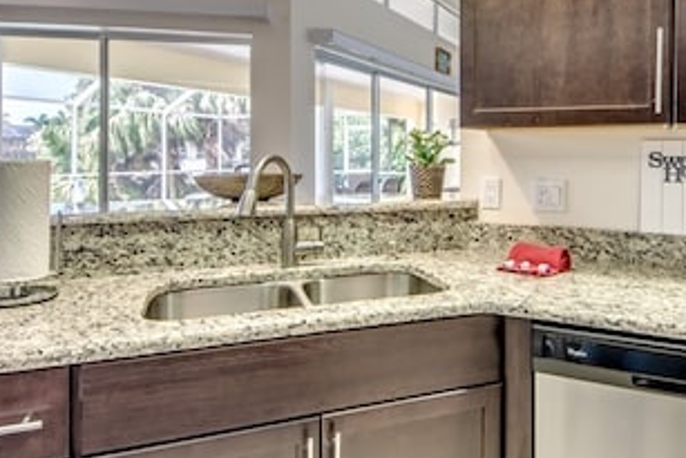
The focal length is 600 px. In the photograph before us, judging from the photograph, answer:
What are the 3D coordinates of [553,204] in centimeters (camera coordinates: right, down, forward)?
(76, -9, 205)

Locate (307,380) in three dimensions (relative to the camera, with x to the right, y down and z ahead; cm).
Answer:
(-6, 33, 140)

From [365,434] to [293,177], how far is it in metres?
0.79

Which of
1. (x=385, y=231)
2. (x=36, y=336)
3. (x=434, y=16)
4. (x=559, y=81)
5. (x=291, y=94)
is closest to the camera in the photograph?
(x=36, y=336)

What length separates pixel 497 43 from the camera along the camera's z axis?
1794 mm

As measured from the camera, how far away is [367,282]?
6.44 feet

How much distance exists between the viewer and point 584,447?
1.39 metres

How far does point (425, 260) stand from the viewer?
6.65ft

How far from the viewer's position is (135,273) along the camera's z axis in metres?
1.88

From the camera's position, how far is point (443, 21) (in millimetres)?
7483

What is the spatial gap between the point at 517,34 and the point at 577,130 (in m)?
0.45

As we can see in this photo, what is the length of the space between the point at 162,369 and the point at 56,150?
397 cm

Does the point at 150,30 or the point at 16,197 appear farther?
the point at 150,30

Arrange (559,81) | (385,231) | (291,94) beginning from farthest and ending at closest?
(291,94) > (385,231) > (559,81)

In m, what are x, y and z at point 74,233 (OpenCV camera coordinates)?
(-0.74, 0.00, 1.85)

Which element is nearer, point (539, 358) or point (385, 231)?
point (539, 358)

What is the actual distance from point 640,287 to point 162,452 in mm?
1243

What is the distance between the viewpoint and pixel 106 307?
1.54m

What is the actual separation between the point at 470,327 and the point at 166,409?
70 cm

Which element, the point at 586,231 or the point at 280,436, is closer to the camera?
the point at 280,436

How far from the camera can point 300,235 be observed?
200 cm

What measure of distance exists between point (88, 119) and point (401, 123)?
3173mm

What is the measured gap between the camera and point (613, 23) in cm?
158
